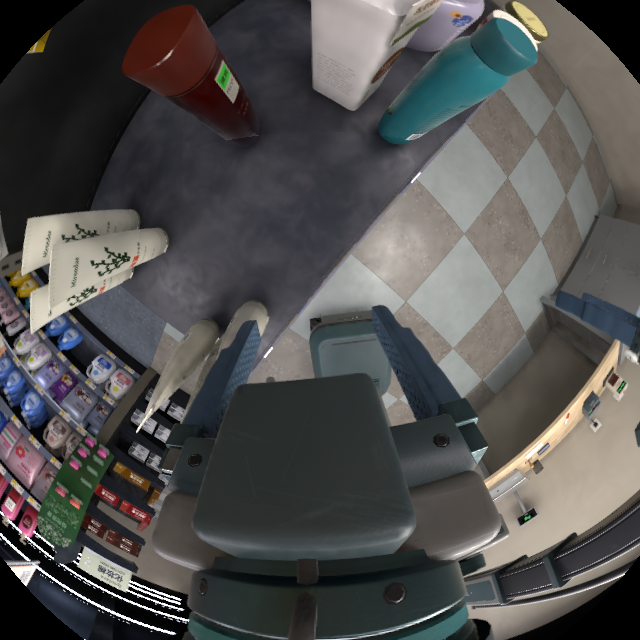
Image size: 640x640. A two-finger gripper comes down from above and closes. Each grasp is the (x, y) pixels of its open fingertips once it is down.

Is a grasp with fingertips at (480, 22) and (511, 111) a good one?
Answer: Yes

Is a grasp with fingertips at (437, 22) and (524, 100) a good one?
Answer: Yes

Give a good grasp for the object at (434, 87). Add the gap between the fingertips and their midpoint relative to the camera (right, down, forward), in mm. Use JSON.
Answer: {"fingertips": [[446, 27], [514, 97]], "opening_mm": 59, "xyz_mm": [96, -152, 54]}

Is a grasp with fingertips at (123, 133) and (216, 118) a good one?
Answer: No

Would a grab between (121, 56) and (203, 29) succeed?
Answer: No

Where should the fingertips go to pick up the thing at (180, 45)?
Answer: [[135, 82], [231, 57]]

